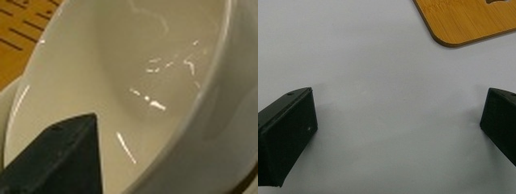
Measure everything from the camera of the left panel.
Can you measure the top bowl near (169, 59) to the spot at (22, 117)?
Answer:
7.0 centimetres
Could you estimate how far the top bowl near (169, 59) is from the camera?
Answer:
19.8 centimetres
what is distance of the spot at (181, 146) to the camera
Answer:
10.9 centimetres
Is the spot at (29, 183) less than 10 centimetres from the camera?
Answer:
Yep
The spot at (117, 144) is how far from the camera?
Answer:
19.8 centimetres
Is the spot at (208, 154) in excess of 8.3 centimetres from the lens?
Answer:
Yep
